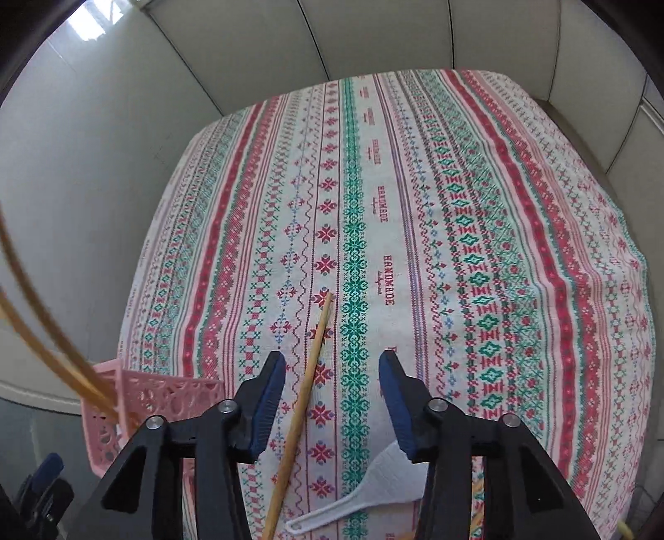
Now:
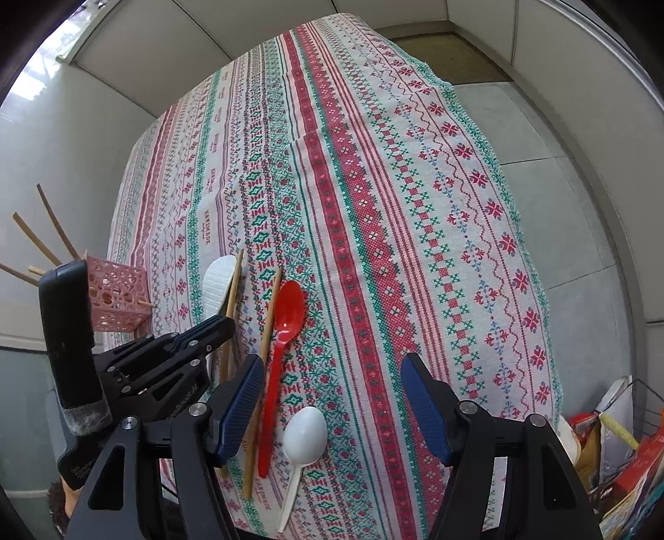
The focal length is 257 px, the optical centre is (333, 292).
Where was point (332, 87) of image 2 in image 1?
[557, 206]
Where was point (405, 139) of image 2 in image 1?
[623, 329]
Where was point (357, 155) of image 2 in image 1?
[595, 339]
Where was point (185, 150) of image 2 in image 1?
[308, 183]
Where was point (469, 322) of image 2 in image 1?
[606, 497]
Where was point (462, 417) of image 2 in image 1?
on the gripper
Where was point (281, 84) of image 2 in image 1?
[484, 157]
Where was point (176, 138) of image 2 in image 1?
[285, 155]
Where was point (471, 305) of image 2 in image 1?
[612, 485]
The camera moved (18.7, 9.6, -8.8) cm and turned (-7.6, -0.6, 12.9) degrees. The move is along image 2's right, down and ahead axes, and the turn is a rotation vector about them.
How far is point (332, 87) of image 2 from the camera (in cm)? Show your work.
Same point in image 1: (557, 206)
Lens distortion: too large to triangulate
Depth ≈ 23.1 cm
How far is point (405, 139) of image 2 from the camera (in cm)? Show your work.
Same point in image 1: (623, 329)
Lens distortion: too large to triangulate
Depth ≈ 19.0 cm
